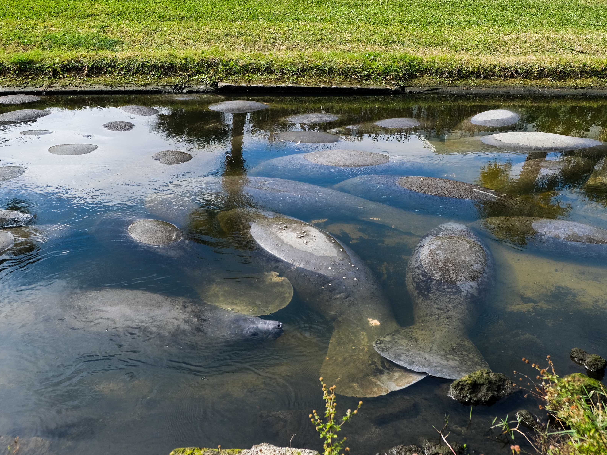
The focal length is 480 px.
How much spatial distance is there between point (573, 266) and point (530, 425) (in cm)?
222

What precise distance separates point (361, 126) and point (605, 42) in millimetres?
10741

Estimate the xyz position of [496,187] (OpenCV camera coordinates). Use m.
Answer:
(2.54, -0.53, 6.38)

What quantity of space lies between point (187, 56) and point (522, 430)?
37.9ft

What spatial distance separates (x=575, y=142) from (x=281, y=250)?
6139mm

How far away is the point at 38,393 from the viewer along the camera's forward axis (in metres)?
2.93

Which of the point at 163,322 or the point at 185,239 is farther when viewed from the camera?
the point at 185,239

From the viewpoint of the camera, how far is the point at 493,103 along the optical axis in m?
11.2

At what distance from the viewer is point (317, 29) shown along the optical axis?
15.7 metres

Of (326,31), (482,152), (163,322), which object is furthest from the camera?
(326,31)

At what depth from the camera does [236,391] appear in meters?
3.02

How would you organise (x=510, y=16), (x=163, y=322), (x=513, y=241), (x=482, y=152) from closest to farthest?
(x=163, y=322), (x=513, y=241), (x=482, y=152), (x=510, y=16)

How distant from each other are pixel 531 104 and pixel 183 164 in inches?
332

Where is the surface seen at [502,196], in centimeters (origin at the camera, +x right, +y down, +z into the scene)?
(245, -38, 599)

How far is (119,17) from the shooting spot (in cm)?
1610

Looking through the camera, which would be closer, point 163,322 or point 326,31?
point 163,322

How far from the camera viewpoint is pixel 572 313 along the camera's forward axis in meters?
3.92

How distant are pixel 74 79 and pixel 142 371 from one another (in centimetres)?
1031

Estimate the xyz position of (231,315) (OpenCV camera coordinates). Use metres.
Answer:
(-0.55, 0.67, 3.62)

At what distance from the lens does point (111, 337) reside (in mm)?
3388

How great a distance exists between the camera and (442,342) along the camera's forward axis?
3.46 m

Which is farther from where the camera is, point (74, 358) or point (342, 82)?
point (342, 82)

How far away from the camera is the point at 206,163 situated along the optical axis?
6.85m
